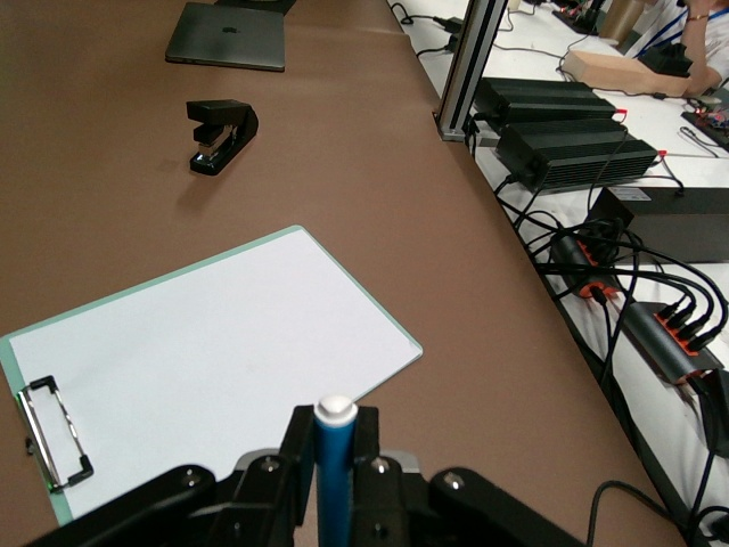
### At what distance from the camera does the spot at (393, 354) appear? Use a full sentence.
The distance from the camera to the spot at (393, 354) is 42.4 cm.

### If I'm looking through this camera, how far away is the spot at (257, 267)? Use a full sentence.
Relative to the camera, the spot at (257, 267) sits at a depth of 47.5 cm.

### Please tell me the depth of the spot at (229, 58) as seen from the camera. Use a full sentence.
In camera coordinates, the spot at (229, 58) has a depth of 80.7 cm.

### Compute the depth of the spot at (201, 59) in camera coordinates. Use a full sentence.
Measured from the camera, the spot at (201, 59) is 78.7 cm away.

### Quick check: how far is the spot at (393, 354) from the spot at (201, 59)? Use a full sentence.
Taking depth into account, the spot at (393, 354) and the spot at (201, 59) are 67.3 cm apart.

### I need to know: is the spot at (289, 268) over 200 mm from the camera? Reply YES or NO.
YES

